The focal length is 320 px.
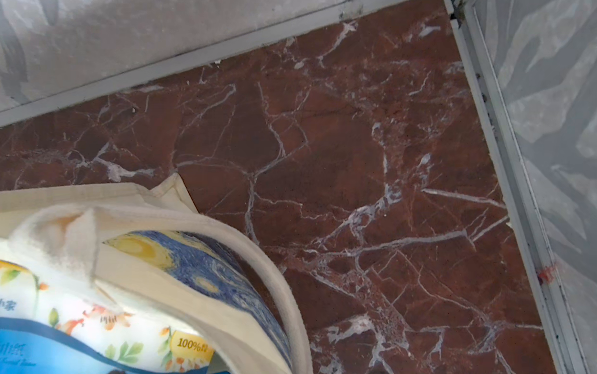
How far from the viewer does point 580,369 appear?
0.41 metres

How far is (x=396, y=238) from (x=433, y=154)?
98 millimetres

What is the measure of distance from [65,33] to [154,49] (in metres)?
0.10

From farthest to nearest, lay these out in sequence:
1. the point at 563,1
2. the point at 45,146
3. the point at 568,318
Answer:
the point at 568,318 → the point at 45,146 → the point at 563,1

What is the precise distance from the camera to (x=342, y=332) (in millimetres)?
369

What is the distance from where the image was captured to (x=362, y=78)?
408 millimetres

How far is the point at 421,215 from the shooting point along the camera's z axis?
388mm

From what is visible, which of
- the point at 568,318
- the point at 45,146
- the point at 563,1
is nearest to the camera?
the point at 563,1

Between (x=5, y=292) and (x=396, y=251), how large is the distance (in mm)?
352

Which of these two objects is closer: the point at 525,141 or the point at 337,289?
the point at 337,289

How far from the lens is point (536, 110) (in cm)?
41.3

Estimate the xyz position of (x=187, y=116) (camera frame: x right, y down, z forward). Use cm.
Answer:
(-14.6, -8.5, 40.1)

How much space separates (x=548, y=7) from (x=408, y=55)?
12.5 centimetres

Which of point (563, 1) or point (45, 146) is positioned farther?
point (45, 146)

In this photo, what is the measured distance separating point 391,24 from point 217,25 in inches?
8.37

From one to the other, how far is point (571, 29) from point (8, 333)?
0.48m

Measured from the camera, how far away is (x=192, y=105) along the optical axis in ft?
1.32

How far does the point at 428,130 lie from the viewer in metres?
0.40

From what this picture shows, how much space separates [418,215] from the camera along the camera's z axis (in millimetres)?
388

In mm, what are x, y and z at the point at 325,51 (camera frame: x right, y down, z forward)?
(29, -154, 413)

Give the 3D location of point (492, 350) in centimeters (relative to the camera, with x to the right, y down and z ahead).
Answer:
(19.8, 16.0, 37.0)

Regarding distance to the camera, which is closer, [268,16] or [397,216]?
[397,216]

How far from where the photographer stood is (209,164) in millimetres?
394
